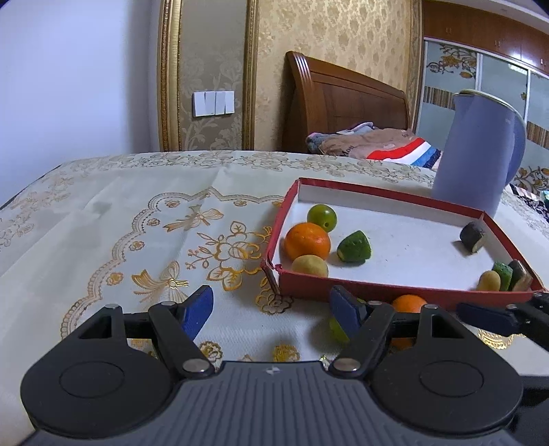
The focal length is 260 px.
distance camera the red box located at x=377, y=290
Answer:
17.8 centimeters
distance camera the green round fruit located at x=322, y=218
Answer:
27.7 centimeters
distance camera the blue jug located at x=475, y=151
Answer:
32.1 centimeters
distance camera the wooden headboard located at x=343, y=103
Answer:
131.3 centimeters
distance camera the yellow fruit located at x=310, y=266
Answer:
20.3 centimeters
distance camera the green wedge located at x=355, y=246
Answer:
23.8 centimeters
